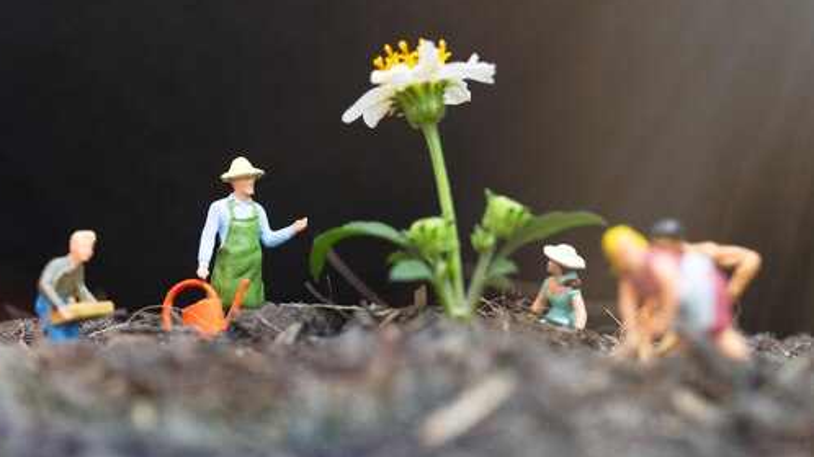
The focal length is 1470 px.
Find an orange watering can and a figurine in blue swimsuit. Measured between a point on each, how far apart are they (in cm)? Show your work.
Orange watering can: pixel (203, 307), depth ≈ 18.2 cm
Figurine in blue swimsuit: pixel (563, 288), depth ≈ 18.4 cm
Offset in the image plane ≈ 4.5 cm
Depth offset = 18.4 − 18.2 = 0.2 cm
Straight-line distance = √(offset in the image plane² + depth offset²) = √(4.5² + 0.2²) = 4.5 cm
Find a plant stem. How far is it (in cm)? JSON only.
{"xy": [448, 217], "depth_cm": 15.6}
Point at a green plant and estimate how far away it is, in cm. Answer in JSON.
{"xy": [440, 234], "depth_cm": 15.3}
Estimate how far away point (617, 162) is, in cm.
22.5
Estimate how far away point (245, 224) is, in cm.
19.7
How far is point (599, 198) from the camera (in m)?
0.227
